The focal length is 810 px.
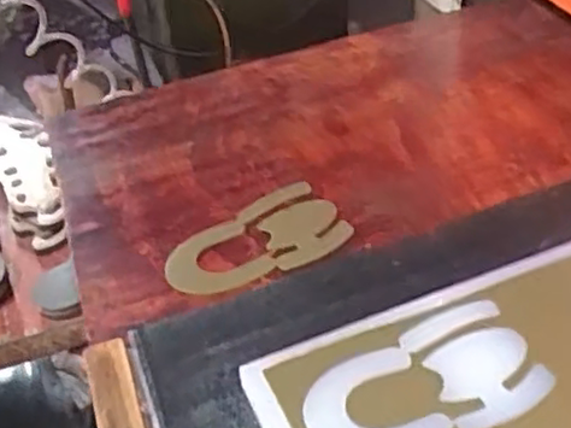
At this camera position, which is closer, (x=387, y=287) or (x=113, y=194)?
(x=387, y=287)

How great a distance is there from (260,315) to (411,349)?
14.2 centimetres

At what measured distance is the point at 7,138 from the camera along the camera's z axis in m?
1.298

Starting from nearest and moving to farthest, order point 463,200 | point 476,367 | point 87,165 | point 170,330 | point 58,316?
point 476,367
point 170,330
point 463,200
point 87,165
point 58,316

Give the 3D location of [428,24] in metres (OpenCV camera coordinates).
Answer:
(0.188, -0.249, 1.085)

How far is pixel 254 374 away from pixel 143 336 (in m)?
0.124

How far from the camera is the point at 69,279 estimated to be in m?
1.097

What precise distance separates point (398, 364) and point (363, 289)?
0.113 metres

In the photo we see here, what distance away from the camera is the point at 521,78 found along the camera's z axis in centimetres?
93.9

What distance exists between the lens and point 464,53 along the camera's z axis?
3.279ft

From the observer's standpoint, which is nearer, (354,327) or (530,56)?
(354,327)

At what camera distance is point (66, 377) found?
1.471 meters

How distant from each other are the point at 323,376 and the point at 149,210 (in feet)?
1.025

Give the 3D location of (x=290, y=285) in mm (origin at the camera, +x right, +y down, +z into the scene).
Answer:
(5, 62, 712)

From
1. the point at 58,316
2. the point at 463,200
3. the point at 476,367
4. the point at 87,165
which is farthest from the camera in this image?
the point at 58,316

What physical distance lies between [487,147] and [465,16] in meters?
0.293

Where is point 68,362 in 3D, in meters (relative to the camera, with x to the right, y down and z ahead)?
(-0.409, 0.279, 1.512)

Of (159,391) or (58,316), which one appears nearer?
(159,391)

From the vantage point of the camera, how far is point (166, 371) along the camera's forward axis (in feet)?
2.103

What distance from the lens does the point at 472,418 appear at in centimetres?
54.5

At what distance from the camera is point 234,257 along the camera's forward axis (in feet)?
2.477

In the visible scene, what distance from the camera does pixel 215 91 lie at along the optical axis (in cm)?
96.5

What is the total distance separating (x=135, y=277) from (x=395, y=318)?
0.839ft
